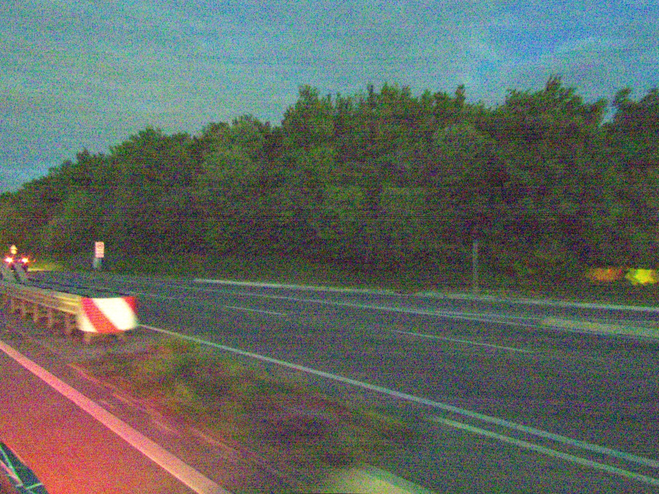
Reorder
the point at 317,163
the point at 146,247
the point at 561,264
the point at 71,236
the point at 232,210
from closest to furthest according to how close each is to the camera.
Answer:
the point at 561,264, the point at 317,163, the point at 232,210, the point at 146,247, the point at 71,236

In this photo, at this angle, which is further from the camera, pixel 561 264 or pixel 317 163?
pixel 317 163

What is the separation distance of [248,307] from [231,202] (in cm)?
2467

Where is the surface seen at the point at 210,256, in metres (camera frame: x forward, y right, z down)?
(36.33, -10.52, 0.82)

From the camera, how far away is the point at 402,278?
2379 cm

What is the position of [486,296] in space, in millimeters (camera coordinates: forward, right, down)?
(18335, 6988, 2145)

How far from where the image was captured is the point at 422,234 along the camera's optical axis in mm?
23096

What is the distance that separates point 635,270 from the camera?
20634mm

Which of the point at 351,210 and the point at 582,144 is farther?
the point at 351,210

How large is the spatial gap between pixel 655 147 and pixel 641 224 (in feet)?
16.6

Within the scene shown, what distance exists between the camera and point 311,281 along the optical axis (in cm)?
2591

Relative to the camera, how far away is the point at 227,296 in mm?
16173

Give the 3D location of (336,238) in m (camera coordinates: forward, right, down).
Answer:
(26.22, 0.43, -0.55)

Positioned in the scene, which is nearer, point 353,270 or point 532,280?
point 532,280

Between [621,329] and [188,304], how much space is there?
37.2 ft

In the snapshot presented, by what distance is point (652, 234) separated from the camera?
68.4ft

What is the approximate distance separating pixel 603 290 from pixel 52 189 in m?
84.0

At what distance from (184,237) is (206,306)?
88.1ft

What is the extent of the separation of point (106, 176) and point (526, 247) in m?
64.7

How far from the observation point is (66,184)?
246 ft

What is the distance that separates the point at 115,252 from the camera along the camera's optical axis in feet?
161

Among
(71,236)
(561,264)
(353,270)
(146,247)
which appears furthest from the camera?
(71,236)

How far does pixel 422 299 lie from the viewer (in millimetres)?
16736
